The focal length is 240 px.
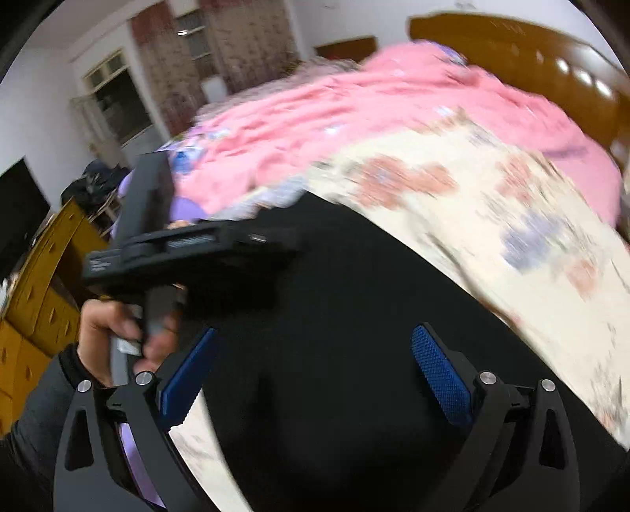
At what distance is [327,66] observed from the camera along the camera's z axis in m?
2.32

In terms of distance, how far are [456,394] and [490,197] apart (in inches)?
10.38

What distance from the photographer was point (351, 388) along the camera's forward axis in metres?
0.15

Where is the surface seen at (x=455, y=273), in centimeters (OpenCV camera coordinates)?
(12.5, 0.9, 19.3)

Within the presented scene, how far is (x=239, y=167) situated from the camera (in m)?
0.50

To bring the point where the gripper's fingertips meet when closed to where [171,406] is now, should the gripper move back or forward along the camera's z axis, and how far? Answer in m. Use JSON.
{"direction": "back", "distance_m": 0.065}

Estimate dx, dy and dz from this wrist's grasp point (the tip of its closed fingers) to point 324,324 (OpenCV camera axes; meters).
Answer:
(0.005, 0.012, 0.055)

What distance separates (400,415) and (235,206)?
32.7 cm

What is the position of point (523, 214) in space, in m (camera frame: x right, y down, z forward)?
(0.246, -0.058, 0.207)

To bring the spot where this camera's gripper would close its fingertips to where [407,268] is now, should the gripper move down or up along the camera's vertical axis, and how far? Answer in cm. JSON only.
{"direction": "up", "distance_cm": 3.1}

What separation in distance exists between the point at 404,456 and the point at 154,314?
0.20 metres

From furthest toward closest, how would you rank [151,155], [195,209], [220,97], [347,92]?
1. [220,97]
2. [347,92]
3. [195,209]
4. [151,155]

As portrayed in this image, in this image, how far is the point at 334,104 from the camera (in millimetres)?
685

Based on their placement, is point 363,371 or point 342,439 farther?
point 363,371

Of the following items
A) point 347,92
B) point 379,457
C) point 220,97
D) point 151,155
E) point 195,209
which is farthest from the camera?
point 220,97

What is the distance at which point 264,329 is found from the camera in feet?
0.63

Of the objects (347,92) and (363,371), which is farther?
(347,92)

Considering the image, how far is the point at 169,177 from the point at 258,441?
23.0cm

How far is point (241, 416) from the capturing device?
0.493 feet

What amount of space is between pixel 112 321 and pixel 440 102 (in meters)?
0.90

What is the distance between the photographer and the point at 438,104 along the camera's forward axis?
0.56 metres

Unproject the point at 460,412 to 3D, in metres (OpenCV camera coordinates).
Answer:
(0.053, 0.055, 0.065)

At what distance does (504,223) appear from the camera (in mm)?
208

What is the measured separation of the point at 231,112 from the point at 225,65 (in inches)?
139.93

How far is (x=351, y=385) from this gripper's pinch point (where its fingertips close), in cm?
5.8

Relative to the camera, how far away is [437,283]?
18.2 centimetres

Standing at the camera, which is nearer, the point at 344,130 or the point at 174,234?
the point at 174,234
